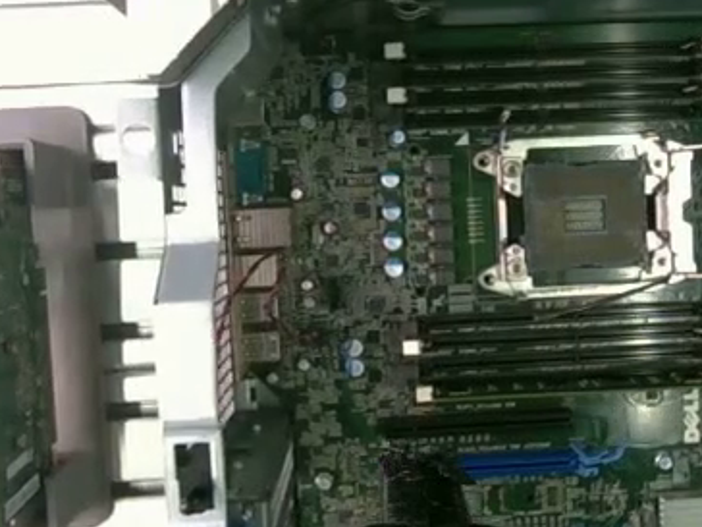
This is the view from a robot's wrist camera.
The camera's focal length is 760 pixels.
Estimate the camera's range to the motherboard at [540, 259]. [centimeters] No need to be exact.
roughly 36 cm

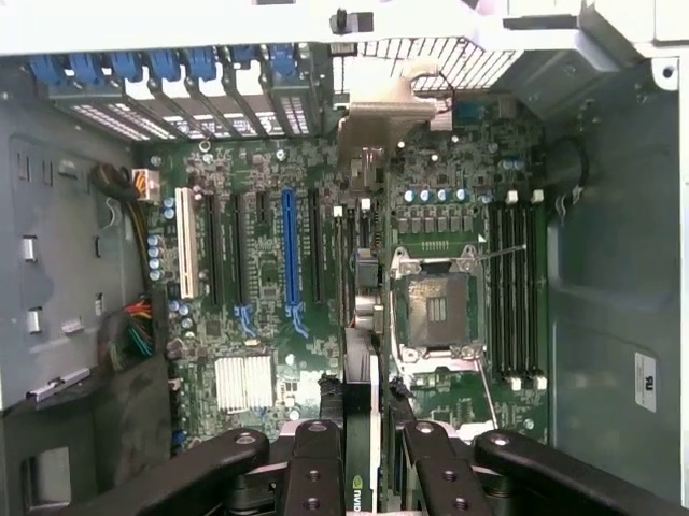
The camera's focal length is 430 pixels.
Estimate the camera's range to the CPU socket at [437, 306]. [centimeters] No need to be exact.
roughly 34 cm

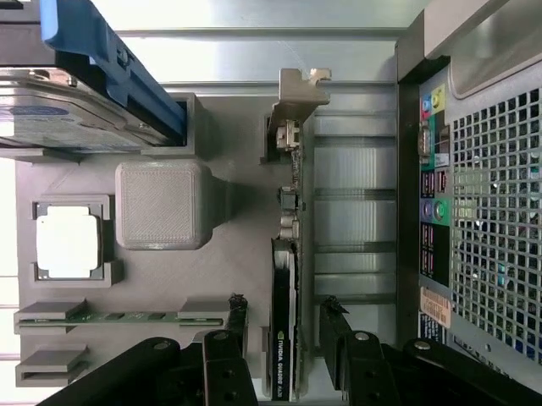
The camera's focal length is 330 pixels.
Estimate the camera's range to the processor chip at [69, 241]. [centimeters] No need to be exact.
roughly 23 cm

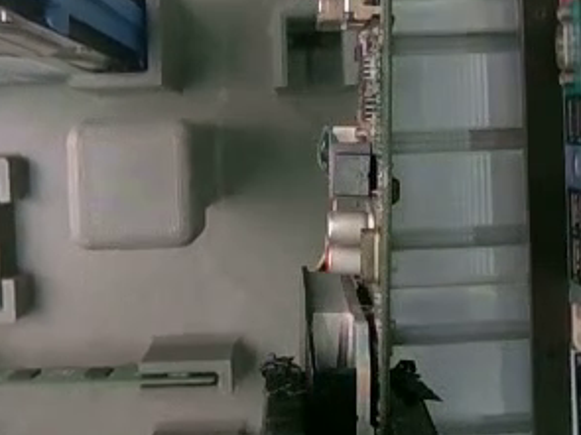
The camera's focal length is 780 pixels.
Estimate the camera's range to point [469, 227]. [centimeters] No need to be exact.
roughly 32 cm

